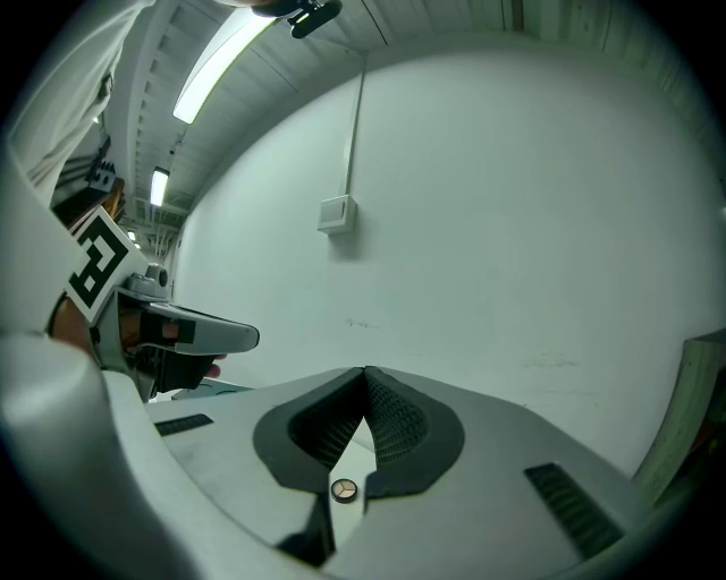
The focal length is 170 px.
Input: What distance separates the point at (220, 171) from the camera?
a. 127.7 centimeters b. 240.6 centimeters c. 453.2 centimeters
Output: a
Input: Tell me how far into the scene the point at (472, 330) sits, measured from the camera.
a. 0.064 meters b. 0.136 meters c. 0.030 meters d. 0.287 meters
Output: d
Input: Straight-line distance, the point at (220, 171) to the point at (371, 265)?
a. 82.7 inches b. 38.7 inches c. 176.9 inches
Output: a
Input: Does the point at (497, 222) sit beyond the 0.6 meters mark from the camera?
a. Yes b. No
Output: b
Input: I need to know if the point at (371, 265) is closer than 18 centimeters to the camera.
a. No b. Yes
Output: a
